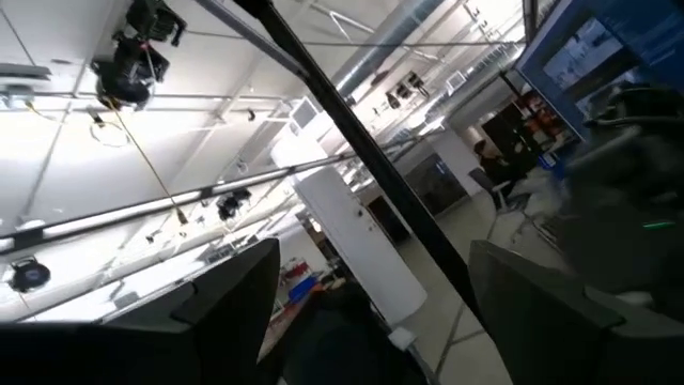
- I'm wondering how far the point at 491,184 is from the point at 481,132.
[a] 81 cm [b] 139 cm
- a
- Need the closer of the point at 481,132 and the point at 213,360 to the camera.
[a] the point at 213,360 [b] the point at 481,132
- a
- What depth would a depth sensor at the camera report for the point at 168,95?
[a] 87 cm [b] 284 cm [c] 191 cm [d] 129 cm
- b
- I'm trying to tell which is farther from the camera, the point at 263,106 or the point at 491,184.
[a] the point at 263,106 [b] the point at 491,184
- b
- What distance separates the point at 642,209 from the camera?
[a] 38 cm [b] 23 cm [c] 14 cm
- b
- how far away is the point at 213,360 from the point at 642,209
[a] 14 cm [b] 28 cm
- b
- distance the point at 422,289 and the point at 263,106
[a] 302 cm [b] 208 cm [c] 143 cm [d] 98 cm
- a
